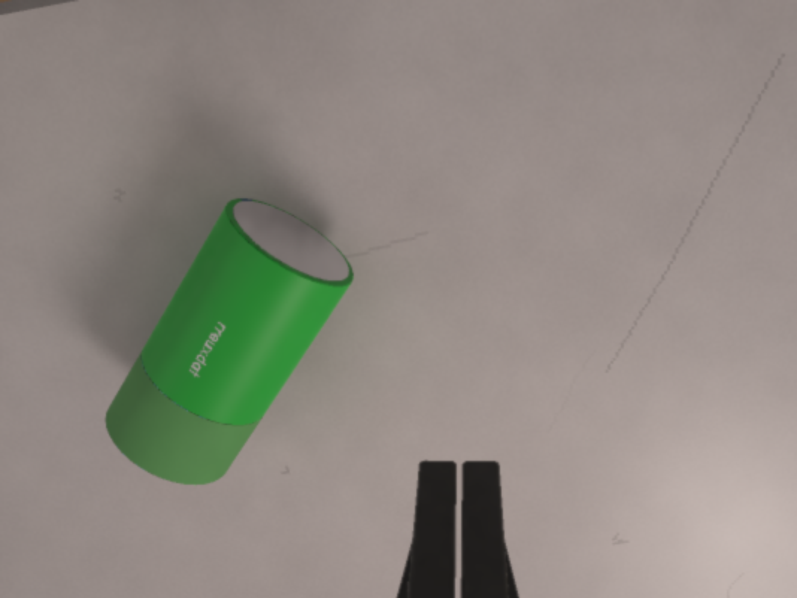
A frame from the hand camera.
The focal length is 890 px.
Still short of the battery after the jaws advance 3 in straight ahead? (Y/N)
N.
What is the remaining forward travel for the fingers to reach the surface at (155,567) (inches)?
2.5 in.
What's the tool-frame vertical offset between the gripper's line and the battery (inches)?
Up by 0.4 in.
